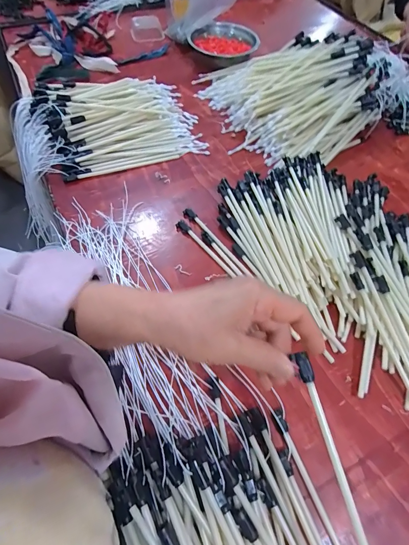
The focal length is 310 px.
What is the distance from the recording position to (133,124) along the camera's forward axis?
1.839ft

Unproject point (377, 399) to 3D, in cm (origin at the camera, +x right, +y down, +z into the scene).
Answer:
(19.5, 14.4, 35.2)

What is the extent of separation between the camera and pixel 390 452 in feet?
1.067

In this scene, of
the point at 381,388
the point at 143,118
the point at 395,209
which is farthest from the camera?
the point at 143,118

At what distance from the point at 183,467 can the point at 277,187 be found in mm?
399

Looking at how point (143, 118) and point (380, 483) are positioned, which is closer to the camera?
point (380, 483)

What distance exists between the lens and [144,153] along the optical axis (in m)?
0.553

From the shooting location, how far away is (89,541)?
0.603 ft

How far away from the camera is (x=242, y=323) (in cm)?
23.8

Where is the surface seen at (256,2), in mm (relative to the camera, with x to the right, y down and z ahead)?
(167, -865, 994)

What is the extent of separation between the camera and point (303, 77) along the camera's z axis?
56.4 centimetres

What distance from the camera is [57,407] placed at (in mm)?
163

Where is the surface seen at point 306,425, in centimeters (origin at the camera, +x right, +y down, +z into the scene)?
(11.0, 16.5, 33.7)

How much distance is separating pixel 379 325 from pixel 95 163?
1.614 feet

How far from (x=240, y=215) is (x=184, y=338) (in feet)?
0.940

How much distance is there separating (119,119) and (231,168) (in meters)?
0.219

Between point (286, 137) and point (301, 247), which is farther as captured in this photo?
point (286, 137)

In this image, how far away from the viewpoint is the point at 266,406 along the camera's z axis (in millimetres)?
344

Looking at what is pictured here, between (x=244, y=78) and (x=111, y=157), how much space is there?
0.974 feet

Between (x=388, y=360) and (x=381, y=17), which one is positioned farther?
(x=381, y=17)

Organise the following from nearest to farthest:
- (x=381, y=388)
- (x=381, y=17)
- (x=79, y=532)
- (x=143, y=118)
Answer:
(x=79, y=532)
(x=381, y=388)
(x=143, y=118)
(x=381, y=17)

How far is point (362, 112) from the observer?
1.885 ft

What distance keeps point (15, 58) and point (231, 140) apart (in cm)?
55.0
